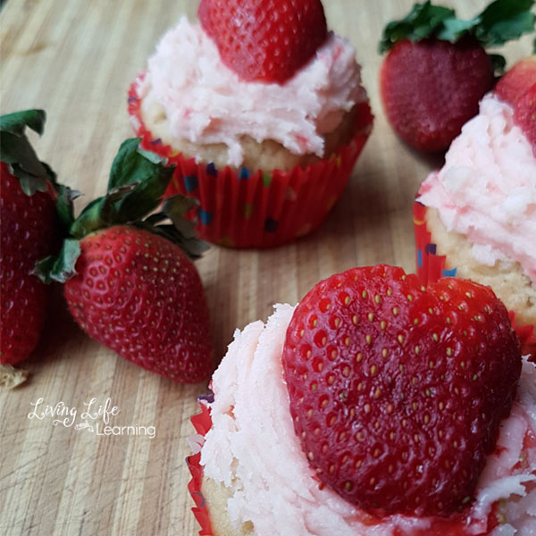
Measured from the camera, the closer of the cupcake at (360, 423) and the paper cupcake liner at (257, 189) is the cupcake.
The real width of the cupcake at (360, 423) is roughly seven centimetres.
Measured point to point, the cupcake at (360, 423) and the paper cupcake liner at (257, 189) are ten centimetres apart.
